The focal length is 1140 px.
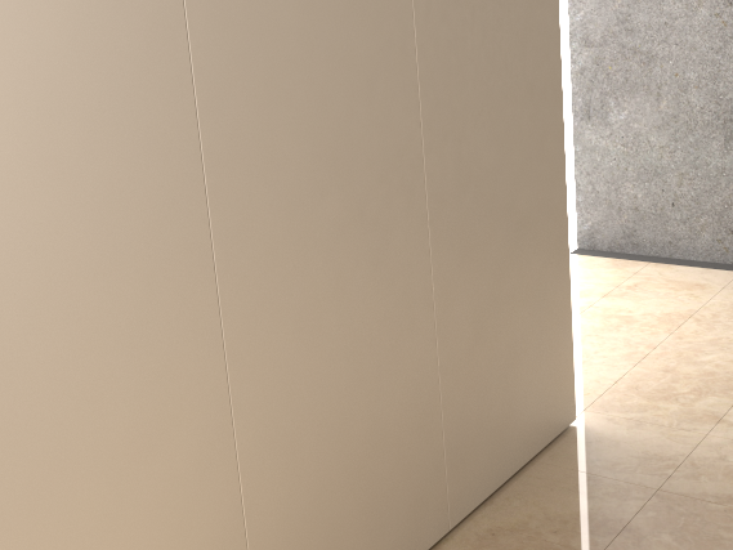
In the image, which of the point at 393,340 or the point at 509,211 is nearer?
the point at 393,340

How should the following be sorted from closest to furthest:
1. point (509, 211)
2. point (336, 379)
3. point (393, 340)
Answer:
point (336, 379) → point (393, 340) → point (509, 211)

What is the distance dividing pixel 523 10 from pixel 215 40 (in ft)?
4.26

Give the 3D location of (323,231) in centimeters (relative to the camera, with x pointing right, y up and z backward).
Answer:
(-10, 10, -257)

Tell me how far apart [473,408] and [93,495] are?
4.61 feet

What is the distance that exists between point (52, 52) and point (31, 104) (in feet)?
0.33

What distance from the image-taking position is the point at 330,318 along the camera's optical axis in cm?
263

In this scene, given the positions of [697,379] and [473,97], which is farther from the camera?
[697,379]

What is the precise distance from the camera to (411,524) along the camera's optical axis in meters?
3.03

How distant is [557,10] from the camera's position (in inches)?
134

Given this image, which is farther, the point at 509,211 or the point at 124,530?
the point at 509,211

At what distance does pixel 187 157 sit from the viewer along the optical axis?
2.18 meters

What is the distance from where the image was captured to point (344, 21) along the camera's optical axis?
2553mm

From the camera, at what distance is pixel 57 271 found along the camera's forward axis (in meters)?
1.95

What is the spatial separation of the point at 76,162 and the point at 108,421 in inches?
19.2

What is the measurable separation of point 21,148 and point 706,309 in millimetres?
3485

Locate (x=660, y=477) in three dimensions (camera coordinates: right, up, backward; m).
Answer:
(0.84, -0.58, -3.45)

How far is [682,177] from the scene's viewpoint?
5.27 metres

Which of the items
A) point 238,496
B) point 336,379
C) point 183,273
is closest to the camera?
point 183,273

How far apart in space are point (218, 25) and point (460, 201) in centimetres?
105

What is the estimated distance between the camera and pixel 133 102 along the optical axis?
2.05 m

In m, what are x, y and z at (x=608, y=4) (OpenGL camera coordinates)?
(1.09, 1.22, -5.21)

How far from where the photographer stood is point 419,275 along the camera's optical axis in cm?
293
